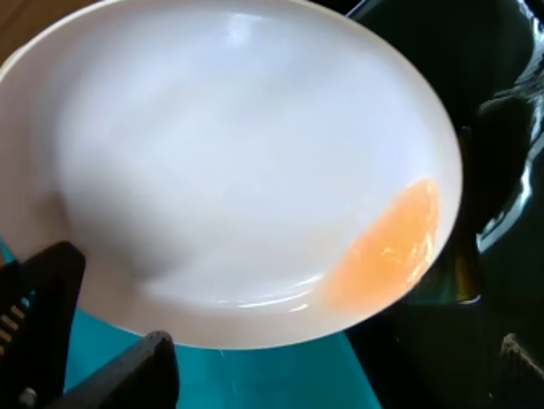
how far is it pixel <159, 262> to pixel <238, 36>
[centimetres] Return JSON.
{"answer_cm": 12}
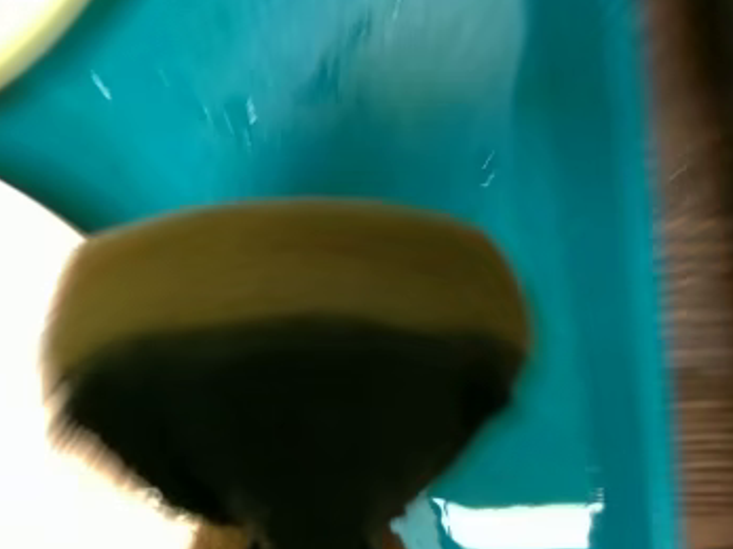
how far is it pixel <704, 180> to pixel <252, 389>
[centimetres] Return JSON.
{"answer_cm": 11}
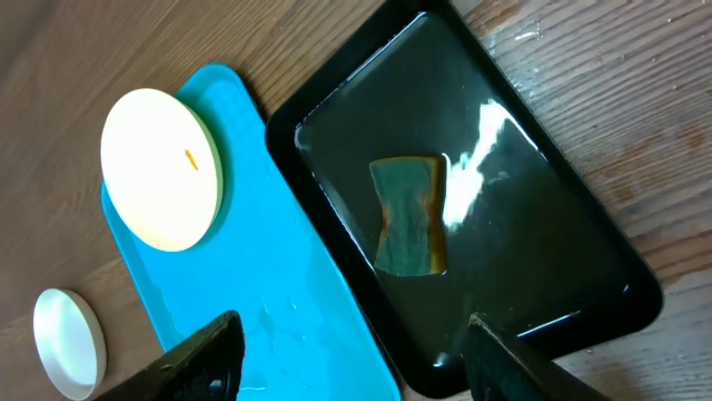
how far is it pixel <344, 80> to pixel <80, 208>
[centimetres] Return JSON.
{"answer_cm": 49}
